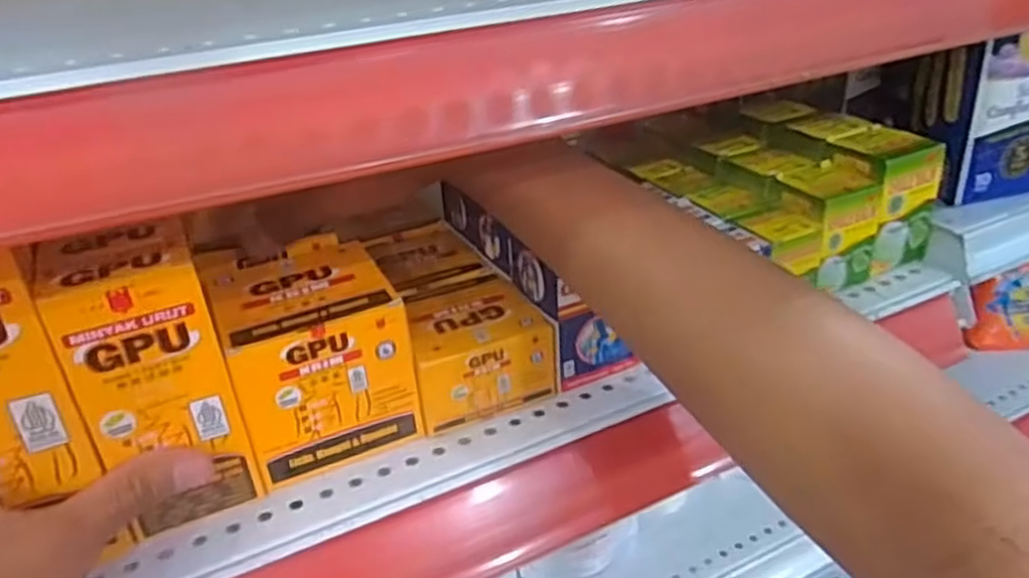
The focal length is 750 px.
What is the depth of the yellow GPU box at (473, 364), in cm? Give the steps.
Endpoints: (416, 370), (555, 329)
Physical size ≈ 7.0 cm
Apparent size = √((555 − 416)² + (370 − 329)²) = 145 px
Distance from the camera = focal length × physical size / apparent size = 750 × 7.0 / 145 = 36.2 cm
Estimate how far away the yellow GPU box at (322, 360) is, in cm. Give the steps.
Endpoints: (219, 251), (290, 482)
Physical size ≈ 10.8 cm
Apparent size = √((290 − 219)² + (482 − 251)²) = 242 px
Distance from the camera = focal length × physical size / apparent size = 750 × 10.8 / 242 = 33.5 cm
